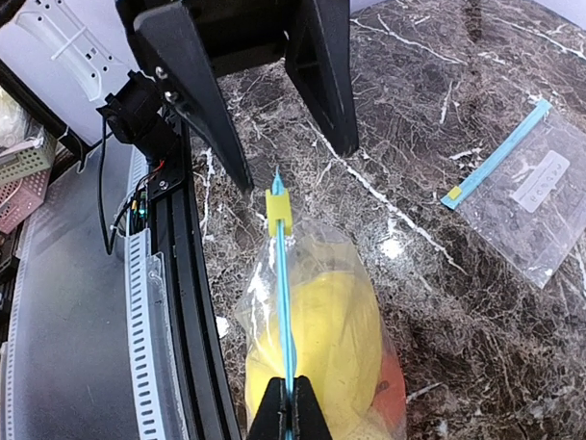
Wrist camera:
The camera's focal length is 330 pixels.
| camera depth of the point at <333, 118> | 13 centimeters |
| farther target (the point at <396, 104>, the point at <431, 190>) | The point at <396, 104> |
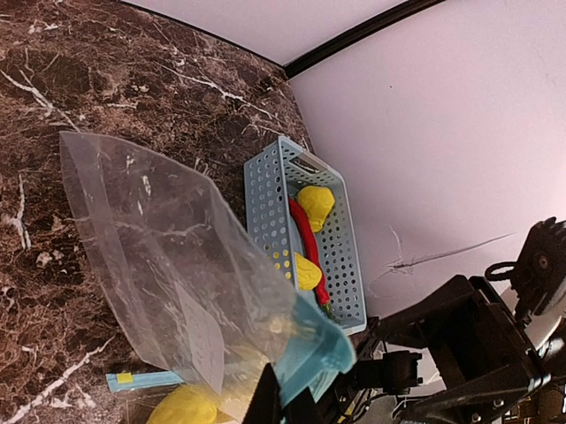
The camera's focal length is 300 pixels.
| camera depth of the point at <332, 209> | 58 centimeters |
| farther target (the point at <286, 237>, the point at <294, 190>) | The point at <294, 190> |
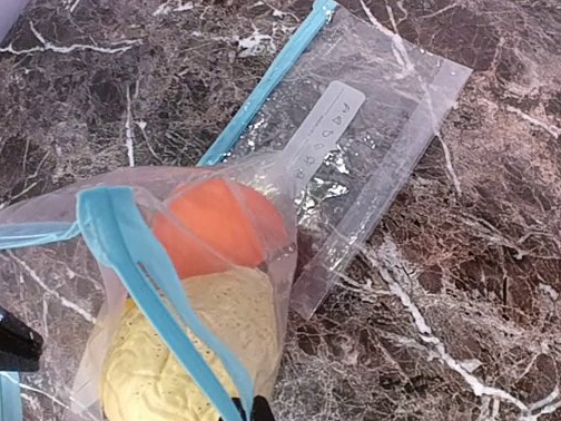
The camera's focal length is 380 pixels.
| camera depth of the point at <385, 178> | 24 centimeters |
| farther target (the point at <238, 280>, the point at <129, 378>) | The point at <238, 280> |
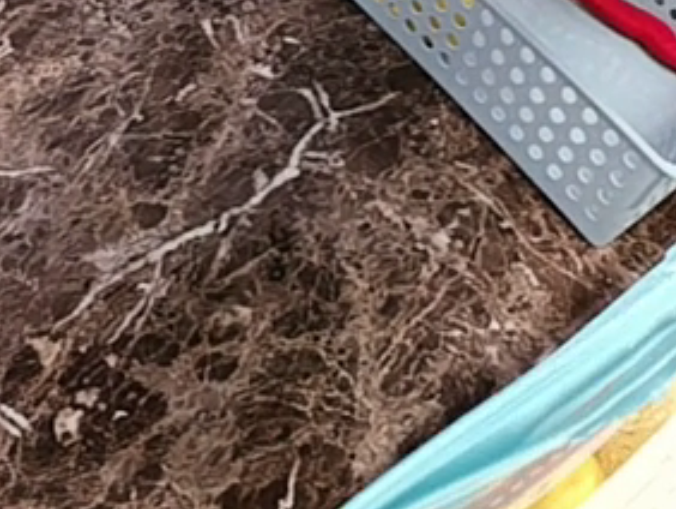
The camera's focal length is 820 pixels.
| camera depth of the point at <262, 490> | 33 centimeters |
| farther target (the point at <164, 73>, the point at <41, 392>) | The point at <164, 73> |
